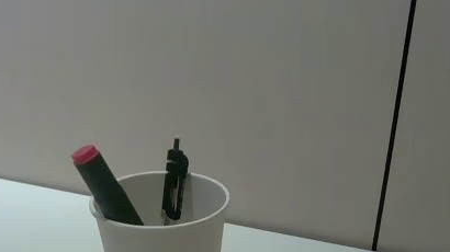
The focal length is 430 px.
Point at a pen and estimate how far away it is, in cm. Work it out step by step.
Location: (111, 197)
Endpoints: (93, 196), (118, 182)
Size in pixels = √((118 − 93)² + (196 − 182)²) = 29 px
Real size ≈ 1.5 cm
Distance = focal length × real size ÷ size in pixels = 430 × 1.5 ÷ 29 = 22.2 cm
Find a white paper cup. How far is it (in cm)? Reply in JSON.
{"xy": [183, 249], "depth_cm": 24.9}
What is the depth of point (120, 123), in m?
0.494
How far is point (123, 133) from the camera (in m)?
0.498
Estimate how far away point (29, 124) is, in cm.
54.4
